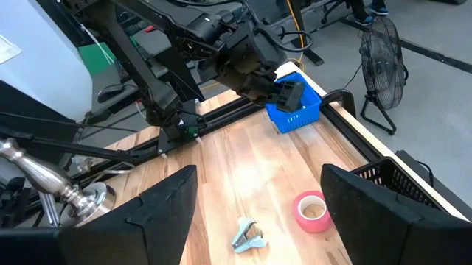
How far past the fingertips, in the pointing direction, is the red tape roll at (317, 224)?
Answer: ~19.2 cm
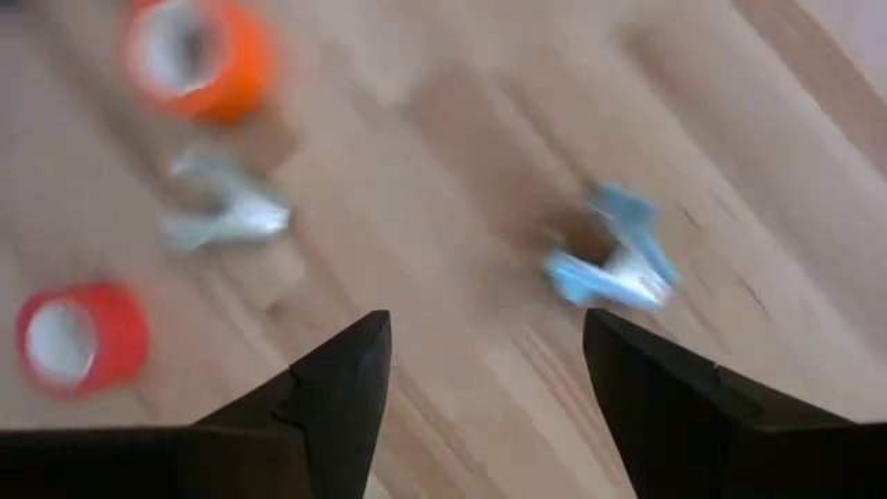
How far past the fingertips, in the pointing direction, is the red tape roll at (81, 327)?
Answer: ~11.5 cm
